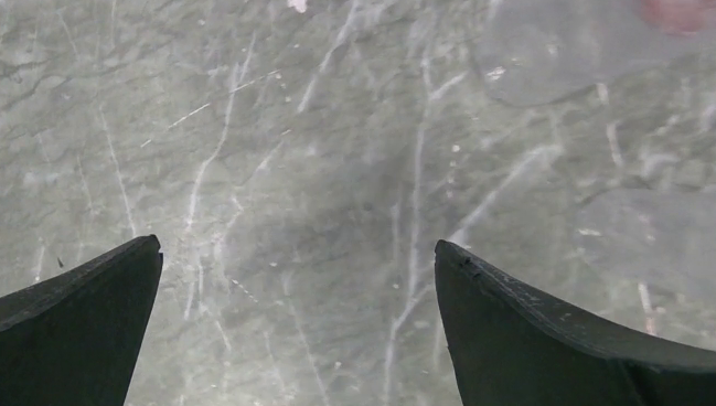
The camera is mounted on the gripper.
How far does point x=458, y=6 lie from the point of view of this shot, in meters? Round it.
roughly 0.31 metres
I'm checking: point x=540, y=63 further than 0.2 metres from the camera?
yes
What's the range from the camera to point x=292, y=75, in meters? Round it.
roughly 0.30 metres
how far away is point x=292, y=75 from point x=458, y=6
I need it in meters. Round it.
roughly 0.12 metres
